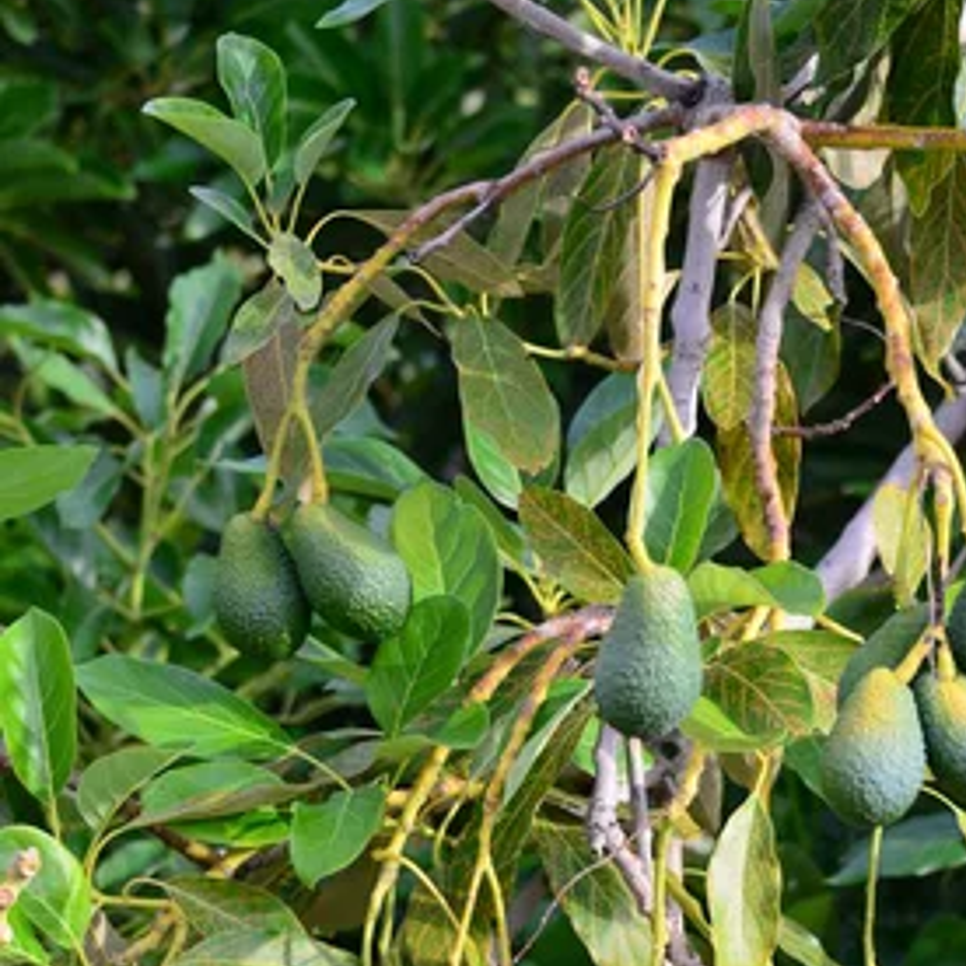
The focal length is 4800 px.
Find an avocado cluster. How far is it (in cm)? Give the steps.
Location: (306, 582)
Edges: (215, 586), (411, 579)
Size in the image = √((411 − 215)² + (586 − 579)²) = 196 px
Real size ≈ 10.0 cm
Distance from the camera = focal length × real size / size in the image = 4800 × 10.0 / 196 = 244.9 cm
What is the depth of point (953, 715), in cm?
225.7
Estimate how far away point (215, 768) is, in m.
2.497
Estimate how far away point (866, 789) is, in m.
2.189
